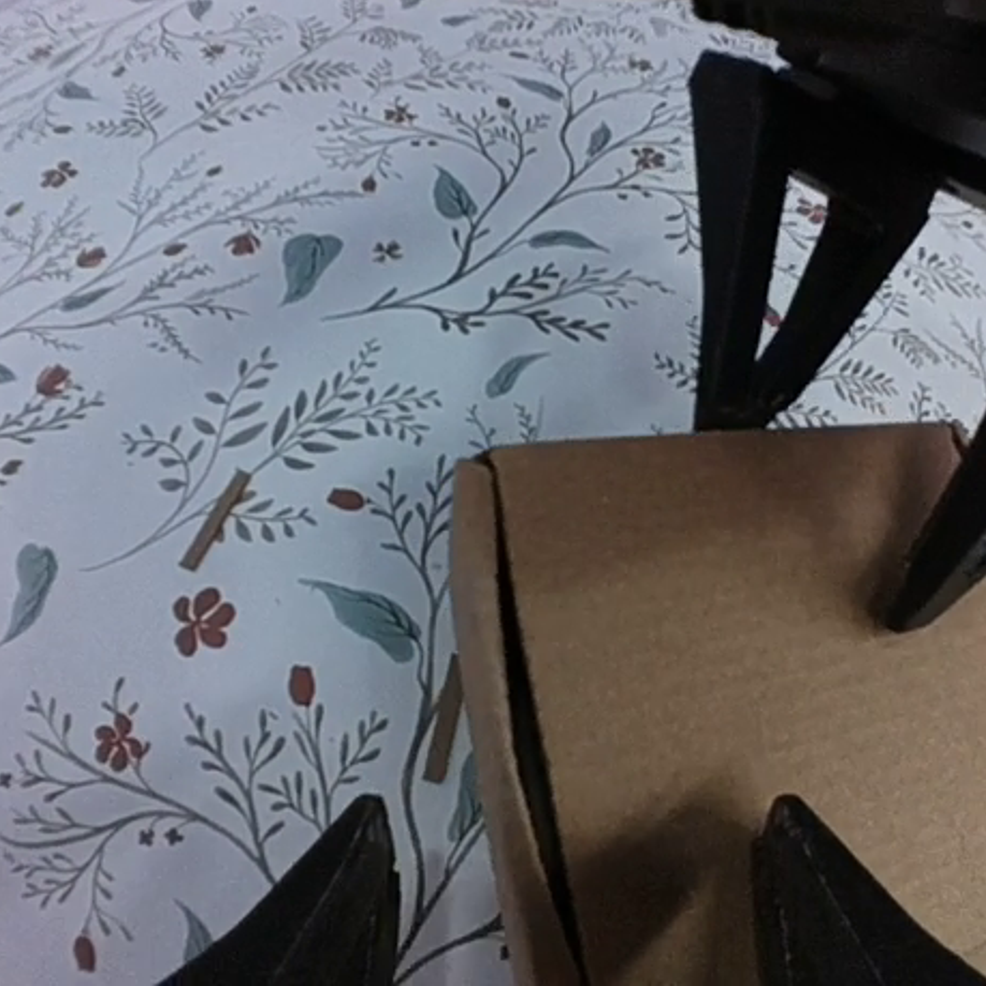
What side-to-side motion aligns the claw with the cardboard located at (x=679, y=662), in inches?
Right by 0.6 inches
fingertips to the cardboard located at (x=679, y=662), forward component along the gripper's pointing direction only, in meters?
0.023 meters
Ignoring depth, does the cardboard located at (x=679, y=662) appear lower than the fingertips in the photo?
No
